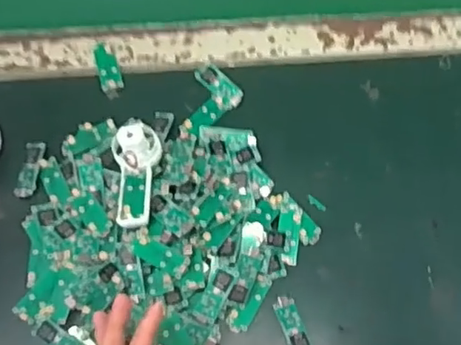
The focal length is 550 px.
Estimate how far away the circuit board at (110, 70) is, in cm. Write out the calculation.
Endpoints: (101, 43), (115, 96)
Physical size ≈ 5.2 cm
Size in the image = √((115 − 101)² + (96 − 43)²) = 55 px
Distance from the camera = focal length × physical size / size in the image = 550 × 5.2 / 55 = 52.0 cm
